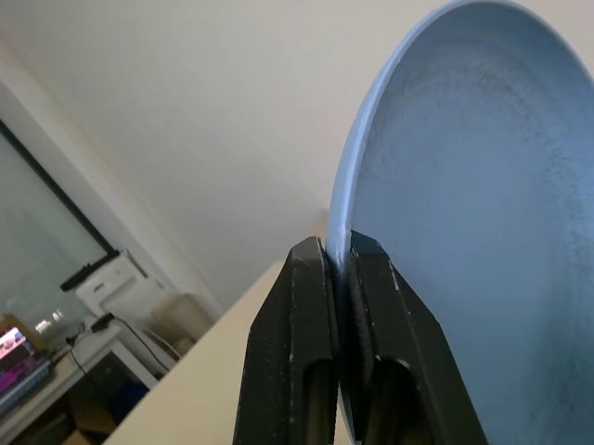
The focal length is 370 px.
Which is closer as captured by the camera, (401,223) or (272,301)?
(272,301)

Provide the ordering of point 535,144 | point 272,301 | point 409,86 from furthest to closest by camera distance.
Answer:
point 535,144 → point 409,86 → point 272,301

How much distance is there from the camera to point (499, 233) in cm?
16.0

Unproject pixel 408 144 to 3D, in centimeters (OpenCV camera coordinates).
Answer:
(4.1, -2.8, 13.0)

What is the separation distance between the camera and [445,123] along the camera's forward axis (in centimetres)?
14.0

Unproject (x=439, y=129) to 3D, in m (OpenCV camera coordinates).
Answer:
(0.055, -0.035, 0.138)

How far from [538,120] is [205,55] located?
777 mm

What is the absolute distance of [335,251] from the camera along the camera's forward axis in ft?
0.27

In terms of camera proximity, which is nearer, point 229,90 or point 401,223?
point 401,223

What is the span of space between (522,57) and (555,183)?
2.58 inches

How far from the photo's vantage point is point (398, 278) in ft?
0.24

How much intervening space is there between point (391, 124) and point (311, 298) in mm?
79

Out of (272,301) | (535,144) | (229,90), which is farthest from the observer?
(229,90)

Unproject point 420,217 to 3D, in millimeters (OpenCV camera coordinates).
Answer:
(46, -2, 133)

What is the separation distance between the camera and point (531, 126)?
0.17 metres

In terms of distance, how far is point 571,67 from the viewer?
157mm

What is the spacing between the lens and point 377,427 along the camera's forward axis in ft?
0.21

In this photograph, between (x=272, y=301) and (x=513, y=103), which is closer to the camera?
(x=272, y=301)

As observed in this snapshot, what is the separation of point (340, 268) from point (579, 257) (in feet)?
0.55

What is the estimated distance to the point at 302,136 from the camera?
789 millimetres

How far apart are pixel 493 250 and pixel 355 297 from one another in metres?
0.11

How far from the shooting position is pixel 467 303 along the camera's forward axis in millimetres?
143

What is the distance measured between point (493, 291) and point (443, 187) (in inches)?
2.08
